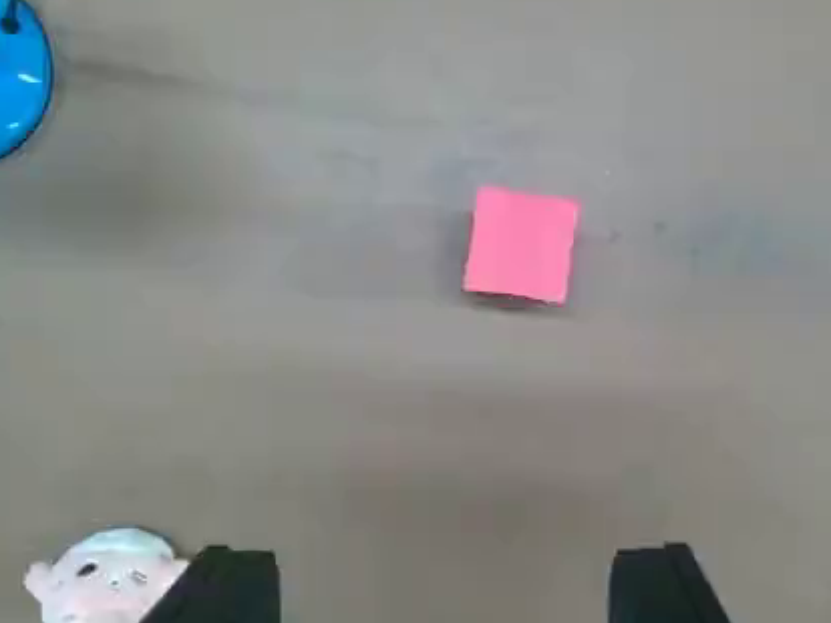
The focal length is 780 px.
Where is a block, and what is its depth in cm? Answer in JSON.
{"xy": [522, 246], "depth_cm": 45.4}
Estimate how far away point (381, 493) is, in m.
0.585
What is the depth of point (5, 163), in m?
0.552
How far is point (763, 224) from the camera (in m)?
0.585
